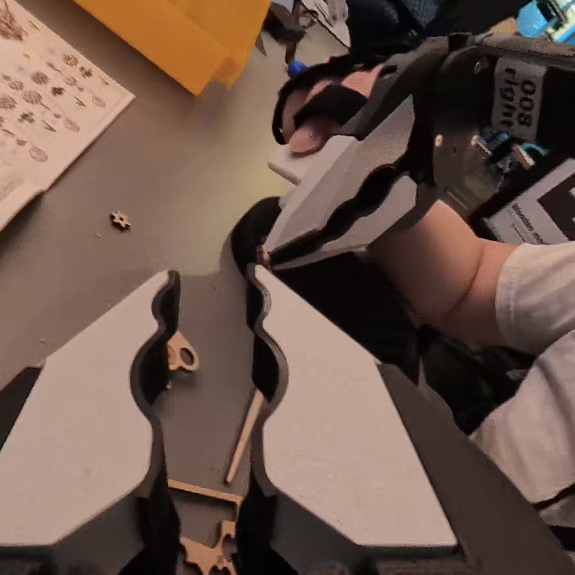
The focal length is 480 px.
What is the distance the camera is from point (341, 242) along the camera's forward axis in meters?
0.242

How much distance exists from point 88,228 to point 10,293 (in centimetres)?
6.7

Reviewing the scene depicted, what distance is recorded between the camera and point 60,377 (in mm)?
86

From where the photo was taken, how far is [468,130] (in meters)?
0.293

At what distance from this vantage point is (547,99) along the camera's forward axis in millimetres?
261

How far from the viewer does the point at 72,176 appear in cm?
26.6

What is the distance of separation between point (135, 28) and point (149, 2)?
0.080 ft

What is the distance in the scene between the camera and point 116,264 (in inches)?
9.85

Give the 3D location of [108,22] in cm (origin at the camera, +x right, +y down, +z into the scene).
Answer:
(-15.3, -22.1, 39.3)

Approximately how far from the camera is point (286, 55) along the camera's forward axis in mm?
848

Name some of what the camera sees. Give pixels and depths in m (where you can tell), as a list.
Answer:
- sub-assembly (184, 356): 0.245 m
- punched wooden sheet (213, 547): 0.192 m
- wooden stick (245, 436)

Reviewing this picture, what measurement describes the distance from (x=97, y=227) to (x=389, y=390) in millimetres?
214

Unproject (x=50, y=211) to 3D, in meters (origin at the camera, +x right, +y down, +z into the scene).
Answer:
(-0.126, -0.040, 0.238)

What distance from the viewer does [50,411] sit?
78 millimetres
